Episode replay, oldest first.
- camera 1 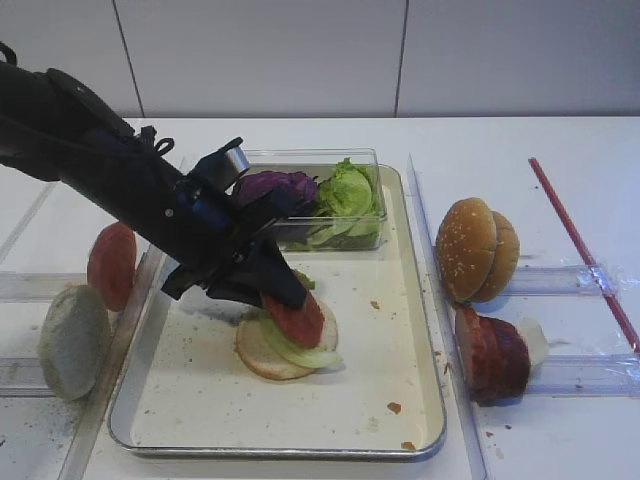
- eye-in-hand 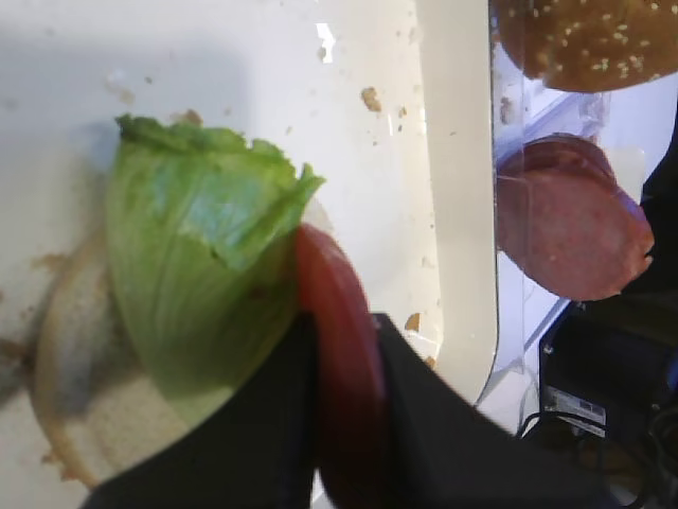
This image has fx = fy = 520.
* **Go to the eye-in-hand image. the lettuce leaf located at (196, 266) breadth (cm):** 4.2
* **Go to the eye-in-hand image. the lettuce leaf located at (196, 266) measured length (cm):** 6.3
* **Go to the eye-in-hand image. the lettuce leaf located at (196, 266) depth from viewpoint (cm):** 10.8
